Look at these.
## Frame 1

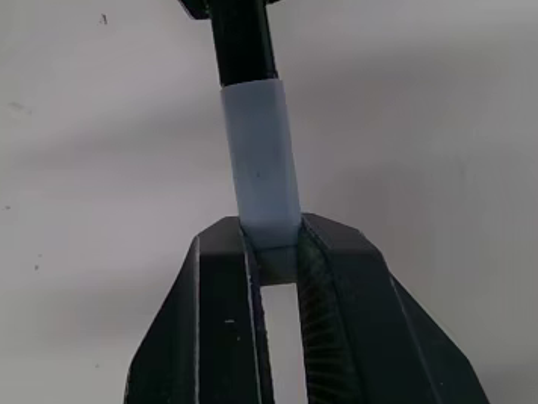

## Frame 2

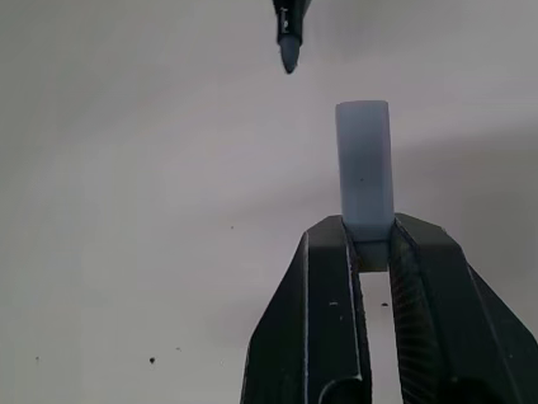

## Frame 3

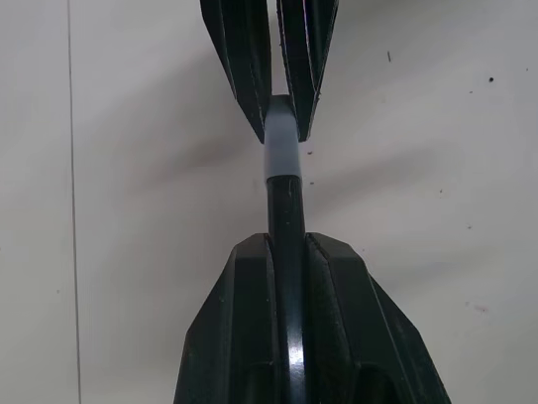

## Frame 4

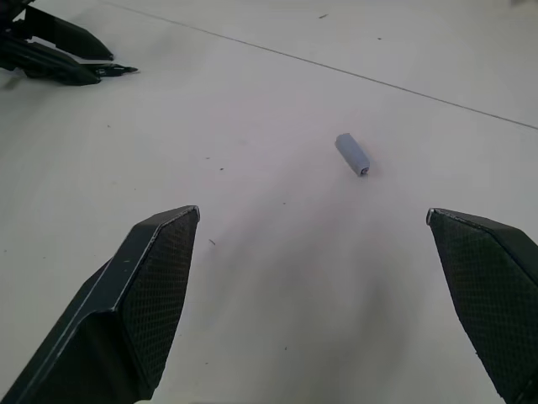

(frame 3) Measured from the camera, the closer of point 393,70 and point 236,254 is point 236,254.
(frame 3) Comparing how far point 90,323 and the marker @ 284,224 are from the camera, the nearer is the marker @ 284,224.
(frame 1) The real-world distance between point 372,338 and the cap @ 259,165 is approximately 36 millimetres.
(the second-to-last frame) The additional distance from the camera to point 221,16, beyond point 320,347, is 28 millimetres.
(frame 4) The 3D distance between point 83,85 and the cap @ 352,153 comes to 244 millimetres.
